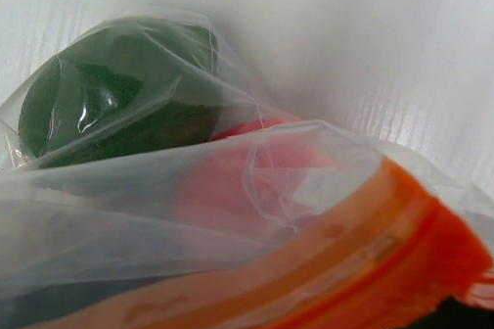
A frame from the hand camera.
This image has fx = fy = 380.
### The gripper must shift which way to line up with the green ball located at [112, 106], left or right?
Left.

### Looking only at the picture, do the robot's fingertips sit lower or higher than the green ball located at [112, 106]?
Lower.

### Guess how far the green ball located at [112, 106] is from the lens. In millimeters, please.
137mm.

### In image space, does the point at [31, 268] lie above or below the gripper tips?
Below.

